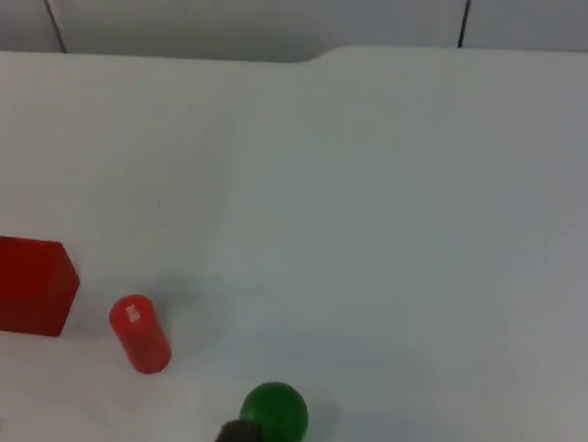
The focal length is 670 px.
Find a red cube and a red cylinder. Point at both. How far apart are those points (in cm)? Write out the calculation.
Red cube: pixel (24, 284), depth ≈ 45.1 cm
Red cylinder: pixel (132, 315), depth ≈ 42.3 cm
Difference in the image plane ≈ 8.0 cm
Depth difference = 45.1 - 42.3 = 2.8 cm
Distance = √(difference in the image plane² + depth difference²) = √(8.0² + 2.8²) = 8.5 cm
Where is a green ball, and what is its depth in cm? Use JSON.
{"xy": [273, 406], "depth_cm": 41.1}
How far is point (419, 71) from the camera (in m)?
0.638
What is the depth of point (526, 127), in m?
0.593
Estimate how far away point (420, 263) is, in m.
0.514
